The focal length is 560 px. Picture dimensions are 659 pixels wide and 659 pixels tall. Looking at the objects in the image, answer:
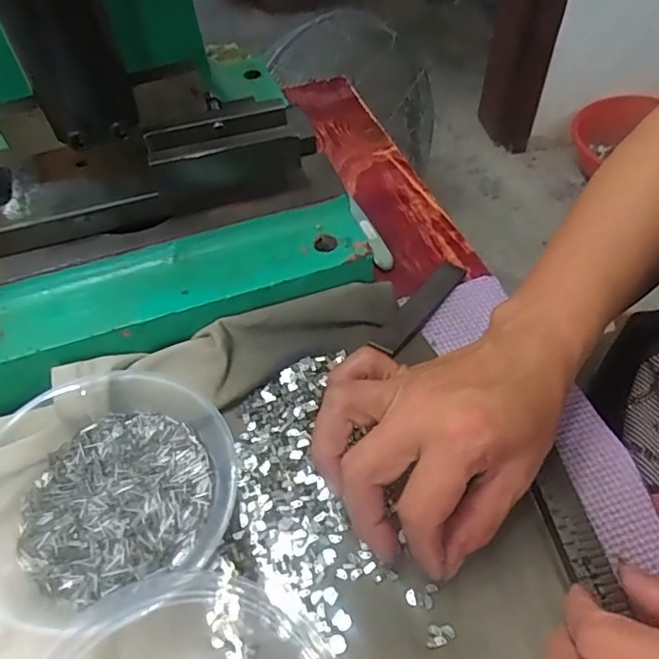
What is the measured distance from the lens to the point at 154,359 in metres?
0.326

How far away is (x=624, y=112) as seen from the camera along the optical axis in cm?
161.1

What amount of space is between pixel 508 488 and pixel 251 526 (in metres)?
0.127

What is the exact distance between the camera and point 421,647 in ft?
0.824

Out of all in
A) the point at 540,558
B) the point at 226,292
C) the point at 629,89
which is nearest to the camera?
the point at 540,558

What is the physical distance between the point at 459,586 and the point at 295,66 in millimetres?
958

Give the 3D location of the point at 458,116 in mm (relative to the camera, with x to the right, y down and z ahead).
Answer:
(412, -684, 1807)

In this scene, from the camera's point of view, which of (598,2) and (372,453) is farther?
(598,2)

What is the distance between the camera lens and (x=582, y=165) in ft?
5.573

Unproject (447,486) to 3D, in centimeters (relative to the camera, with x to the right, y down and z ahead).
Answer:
(4.9, 6.5, 23.3)

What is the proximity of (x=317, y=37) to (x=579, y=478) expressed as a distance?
3.060ft

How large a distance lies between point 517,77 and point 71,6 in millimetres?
1444

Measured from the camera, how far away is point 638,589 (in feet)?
0.792

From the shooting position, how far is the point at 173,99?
325 millimetres

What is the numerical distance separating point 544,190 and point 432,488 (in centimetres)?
155.7

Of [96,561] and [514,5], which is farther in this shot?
[514,5]

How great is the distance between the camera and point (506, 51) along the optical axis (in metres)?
1.443

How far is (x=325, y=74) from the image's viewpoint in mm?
1088

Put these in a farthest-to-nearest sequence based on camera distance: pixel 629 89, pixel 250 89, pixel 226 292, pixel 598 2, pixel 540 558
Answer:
pixel 629 89 > pixel 598 2 > pixel 250 89 > pixel 226 292 > pixel 540 558

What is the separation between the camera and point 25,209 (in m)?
0.329

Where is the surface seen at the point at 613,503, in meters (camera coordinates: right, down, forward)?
(0.147, 0.090, 0.293)

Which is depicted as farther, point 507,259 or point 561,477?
point 507,259

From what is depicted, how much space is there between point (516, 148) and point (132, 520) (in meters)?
1.662
